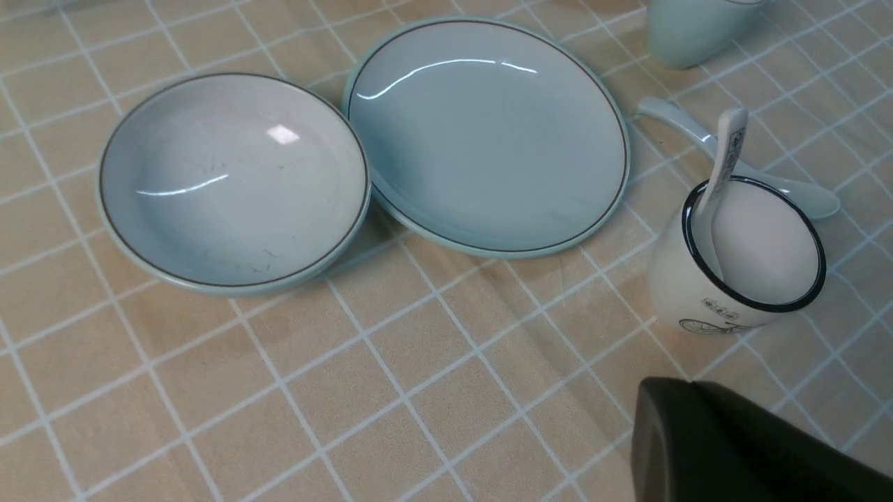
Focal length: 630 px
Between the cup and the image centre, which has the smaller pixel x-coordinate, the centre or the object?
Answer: the centre
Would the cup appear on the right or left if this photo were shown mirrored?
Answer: left
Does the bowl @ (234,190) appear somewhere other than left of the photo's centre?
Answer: no
